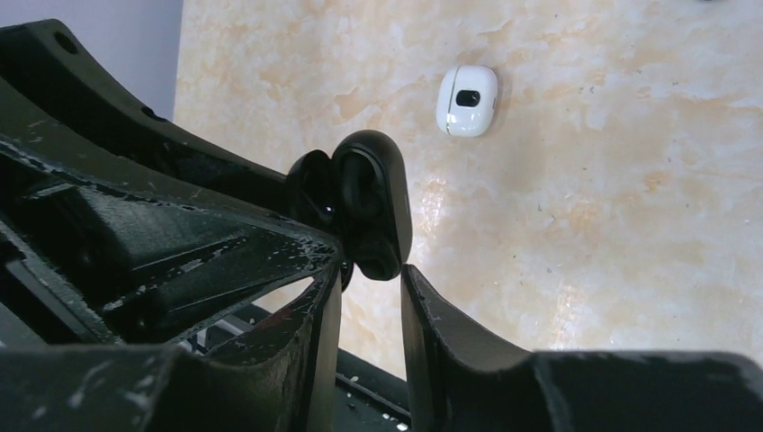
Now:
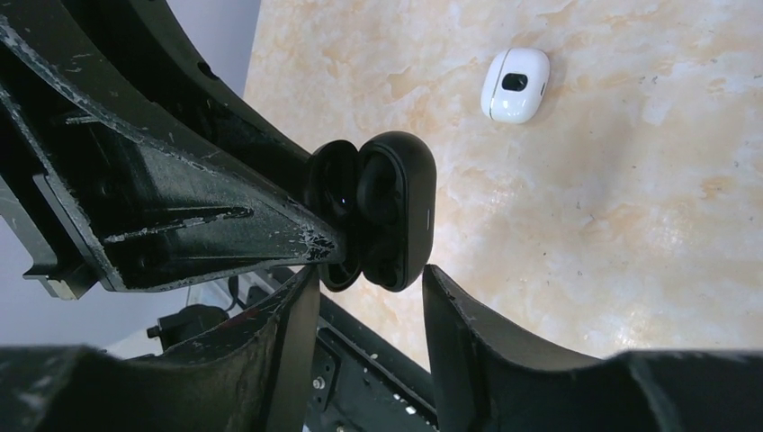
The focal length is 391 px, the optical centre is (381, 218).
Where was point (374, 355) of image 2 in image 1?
[355, 378]
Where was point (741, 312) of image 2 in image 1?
[690, 287]
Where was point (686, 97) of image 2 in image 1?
[621, 104]
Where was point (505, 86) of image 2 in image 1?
[459, 103]
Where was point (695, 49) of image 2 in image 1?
[622, 62]
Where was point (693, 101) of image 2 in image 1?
[626, 107]
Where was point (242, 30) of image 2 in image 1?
[162, 55]
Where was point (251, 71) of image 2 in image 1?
[179, 99]
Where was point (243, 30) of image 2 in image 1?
[163, 55]
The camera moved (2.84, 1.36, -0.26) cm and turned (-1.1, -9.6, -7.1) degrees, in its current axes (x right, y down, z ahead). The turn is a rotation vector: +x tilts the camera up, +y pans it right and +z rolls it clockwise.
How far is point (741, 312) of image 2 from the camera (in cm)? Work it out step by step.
Match in image 1: (690, 287)
Lens distortion: small
Corrected for the turn = (690, 287) rotated by (1.1, 9.6, 7.1) degrees = (799, 338)
Disparity in x = 799 - 741 = 58 px
Pixels from centre = 799 - 381 = 418 px
Depth = (focal length * move right - pixels from centre * move ahead) / disparity = (391 * 2.84 - 418 * (-0.26)) / 58 = (1110.44 - (-108.68)) / 58 = 1219.12 / 58 = 21.0 cm
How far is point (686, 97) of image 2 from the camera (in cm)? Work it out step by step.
Match in image 1: (621, 104)
Lens distortion: small
Corrected for the turn = (621, 104) rotated by (1.1, 9.6, 7.1) degrees = (740, 119)
Disparity in x = 740 - 686 = 54 px
Pixels from centre = 740 - 381 = 359 px
Depth = (focal length * move right - pixels from centre * move ahead) / disparity = (391 * 2.84 - 359 * (-0.26)) / 54 = (1110.44 - (-93.34)) / 54 = 1203.78 / 54 = 22.3 cm
